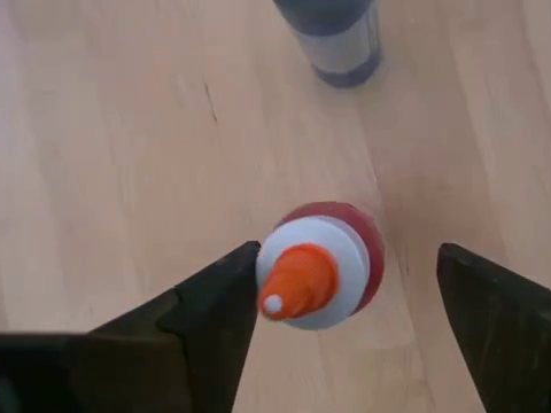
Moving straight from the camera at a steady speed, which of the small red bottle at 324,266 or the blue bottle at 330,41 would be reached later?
the blue bottle
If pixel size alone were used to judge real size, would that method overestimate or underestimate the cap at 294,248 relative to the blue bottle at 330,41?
overestimate
